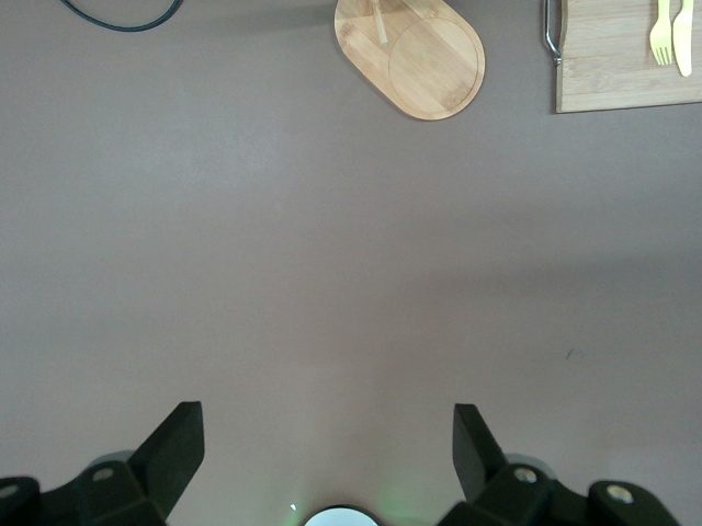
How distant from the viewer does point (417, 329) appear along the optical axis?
25.67 inches

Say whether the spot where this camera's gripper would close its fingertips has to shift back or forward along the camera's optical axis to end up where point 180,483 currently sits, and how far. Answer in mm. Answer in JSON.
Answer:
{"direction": "back", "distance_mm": 33}

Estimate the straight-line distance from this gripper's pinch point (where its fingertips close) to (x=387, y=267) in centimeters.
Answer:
47.6

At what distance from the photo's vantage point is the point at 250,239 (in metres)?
0.627

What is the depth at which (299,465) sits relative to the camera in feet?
2.315

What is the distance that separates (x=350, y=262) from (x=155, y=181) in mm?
306

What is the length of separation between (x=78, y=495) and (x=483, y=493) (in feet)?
0.315

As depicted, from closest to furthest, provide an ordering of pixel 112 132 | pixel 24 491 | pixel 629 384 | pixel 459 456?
pixel 24 491
pixel 459 456
pixel 112 132
pixel 629 384

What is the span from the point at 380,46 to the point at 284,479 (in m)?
0.685

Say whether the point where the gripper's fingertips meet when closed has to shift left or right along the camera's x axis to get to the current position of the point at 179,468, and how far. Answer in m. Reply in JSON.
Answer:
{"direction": "left", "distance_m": 0.045}

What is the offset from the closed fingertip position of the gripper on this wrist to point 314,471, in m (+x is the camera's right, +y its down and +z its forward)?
(-0.057, 0.279, 0.543)

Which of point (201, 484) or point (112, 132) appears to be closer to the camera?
point (112, 132)

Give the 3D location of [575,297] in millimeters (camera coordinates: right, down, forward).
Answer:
(333, 45, 637)

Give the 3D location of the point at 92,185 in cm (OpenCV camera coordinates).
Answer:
(-38.1, -11.9, 61.4)

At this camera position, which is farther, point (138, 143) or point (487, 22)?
point (138, 143)

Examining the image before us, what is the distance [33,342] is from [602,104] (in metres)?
0.912

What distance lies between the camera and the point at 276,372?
670 mm

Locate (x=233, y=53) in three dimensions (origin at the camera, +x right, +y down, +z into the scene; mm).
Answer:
(-165, -292, 574)

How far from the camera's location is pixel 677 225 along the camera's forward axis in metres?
0.613

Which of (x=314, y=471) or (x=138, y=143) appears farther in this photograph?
(x=314, y=471)

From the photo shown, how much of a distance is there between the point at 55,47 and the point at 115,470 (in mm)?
682

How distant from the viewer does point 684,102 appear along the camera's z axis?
568 millimetres

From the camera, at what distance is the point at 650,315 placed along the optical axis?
2.104 ft

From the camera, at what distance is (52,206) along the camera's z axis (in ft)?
2.038

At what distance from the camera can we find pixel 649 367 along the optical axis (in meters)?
0.659

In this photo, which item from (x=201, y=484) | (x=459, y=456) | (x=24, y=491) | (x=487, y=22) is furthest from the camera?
(x=201, y=484)

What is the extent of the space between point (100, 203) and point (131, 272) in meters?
0.109
